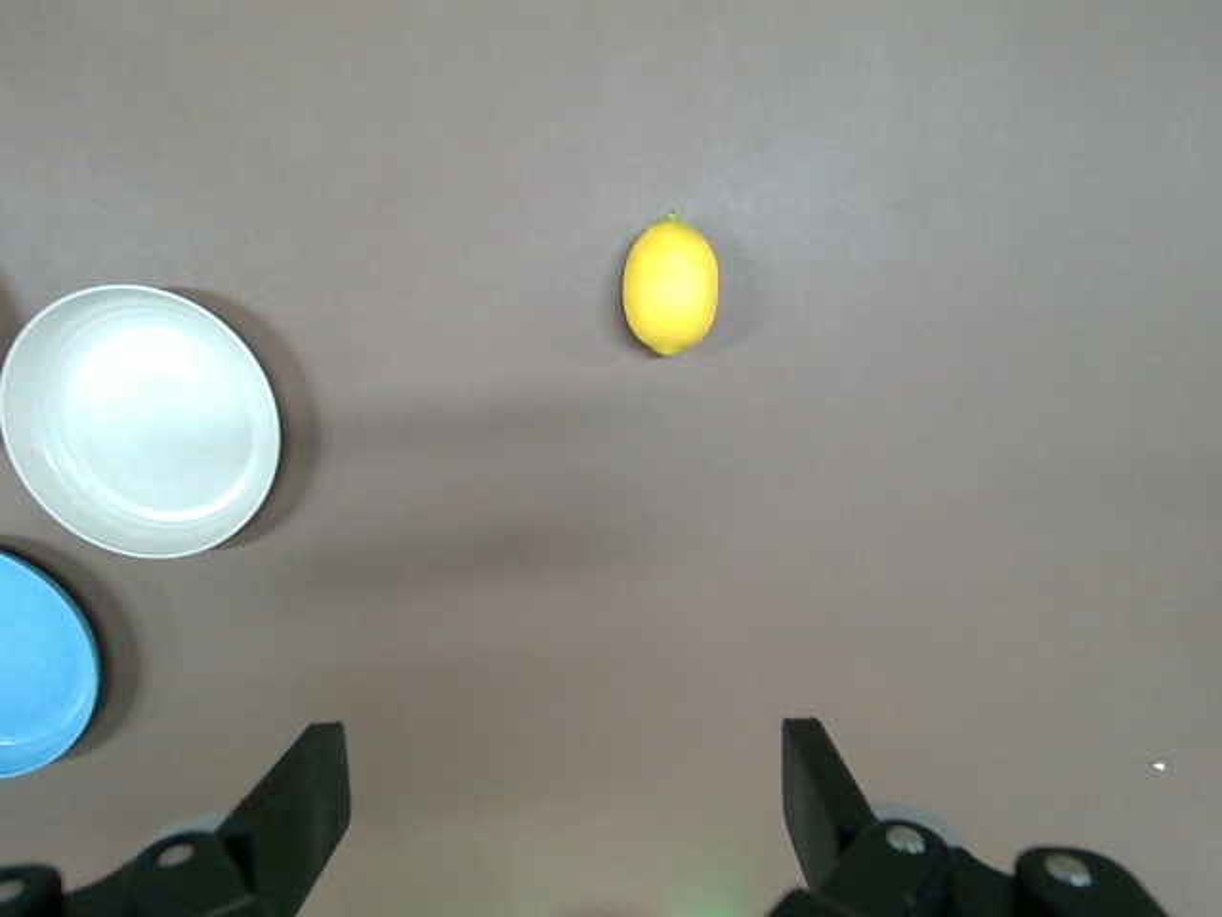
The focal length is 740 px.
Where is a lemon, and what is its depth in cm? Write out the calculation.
Position in the image: (671, 287)
Endpoints: (671, 214), (671, 356)
Apparent size = 356 − 214 = 142 px
True size ≈ 9.2 cm
Distance = focal length × true size / apparent size = 740 × 9.2 / 142 = 47.9 cm
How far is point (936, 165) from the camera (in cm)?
51.0
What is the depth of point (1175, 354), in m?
0.537
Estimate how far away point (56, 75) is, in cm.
49.9
